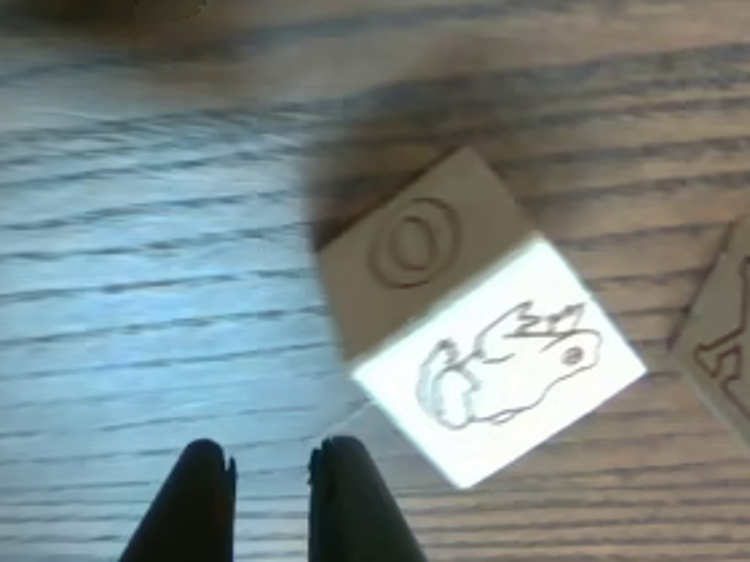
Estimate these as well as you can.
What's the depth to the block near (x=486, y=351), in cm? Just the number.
11.2
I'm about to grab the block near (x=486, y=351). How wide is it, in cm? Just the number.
3.0
